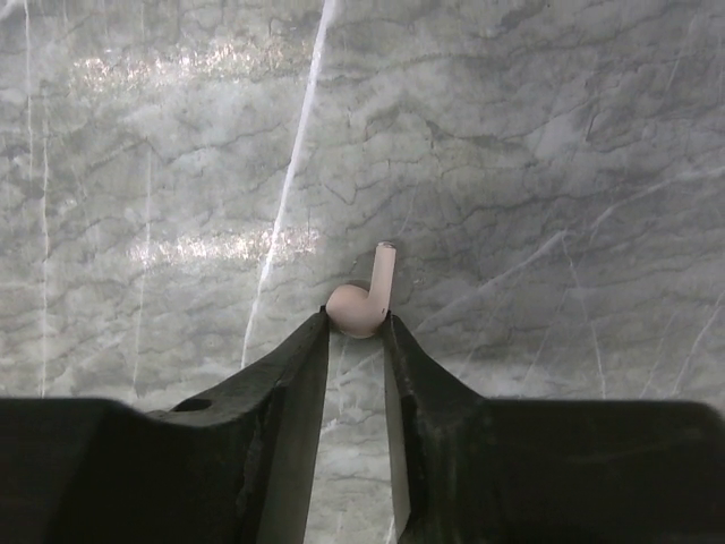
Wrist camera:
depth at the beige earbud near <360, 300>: 144 millimeters
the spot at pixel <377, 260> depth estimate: 140 millimeters
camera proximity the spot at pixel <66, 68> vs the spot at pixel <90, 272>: The spot at pixel <66, 68>
